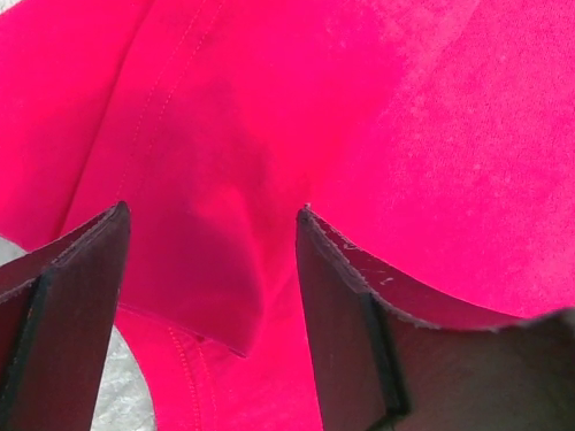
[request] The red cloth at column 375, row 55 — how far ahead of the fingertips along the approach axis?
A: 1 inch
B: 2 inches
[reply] B
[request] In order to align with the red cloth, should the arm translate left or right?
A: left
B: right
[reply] B
